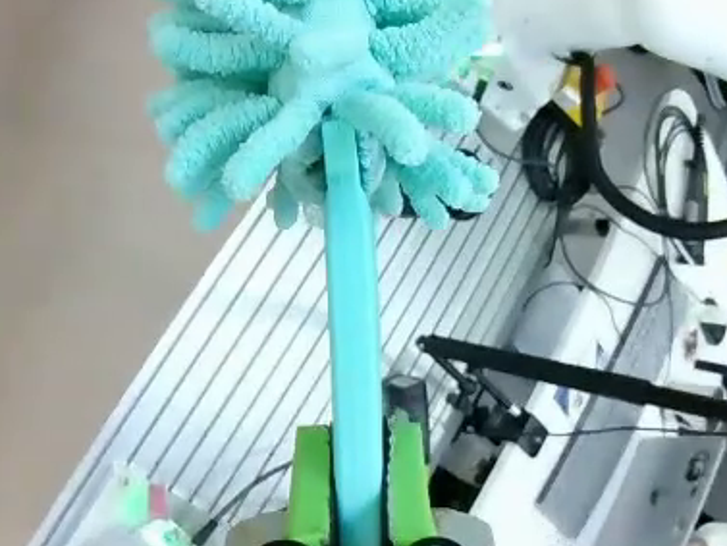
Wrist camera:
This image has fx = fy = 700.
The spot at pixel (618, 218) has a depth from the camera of 99.2 centimetres.
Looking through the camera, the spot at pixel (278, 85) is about 13.7 centimetres away.
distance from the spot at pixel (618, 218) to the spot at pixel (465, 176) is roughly 90.9 centimetres
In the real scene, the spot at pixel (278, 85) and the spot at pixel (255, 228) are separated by 61.1 centimetres, point to point.
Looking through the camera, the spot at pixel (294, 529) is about 11.2 centimetres away.
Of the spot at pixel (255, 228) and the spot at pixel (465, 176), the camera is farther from the spot at pixel (255, 228).
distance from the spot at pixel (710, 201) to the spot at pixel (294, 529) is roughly 121.5 centimetres
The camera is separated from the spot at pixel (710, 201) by 113.7 centimetres.
